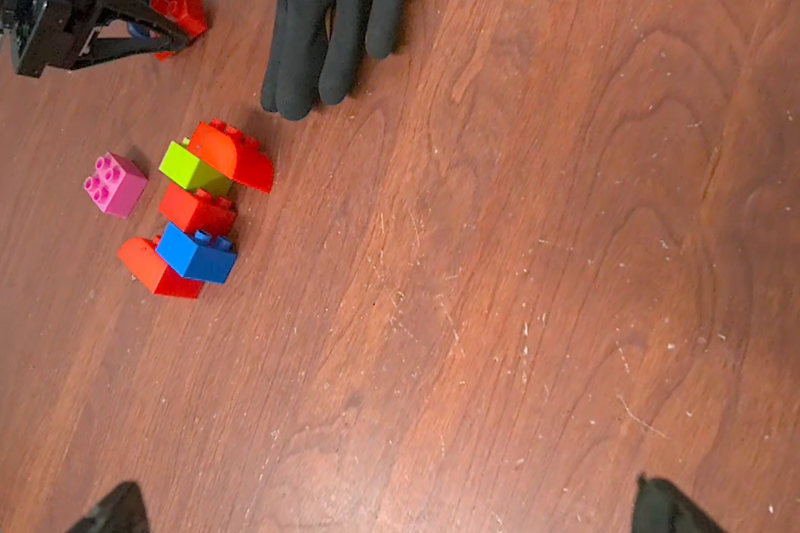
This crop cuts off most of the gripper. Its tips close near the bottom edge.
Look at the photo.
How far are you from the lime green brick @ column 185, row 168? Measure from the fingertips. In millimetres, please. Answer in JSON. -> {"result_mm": 268}
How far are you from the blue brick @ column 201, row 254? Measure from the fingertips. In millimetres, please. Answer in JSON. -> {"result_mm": 239}
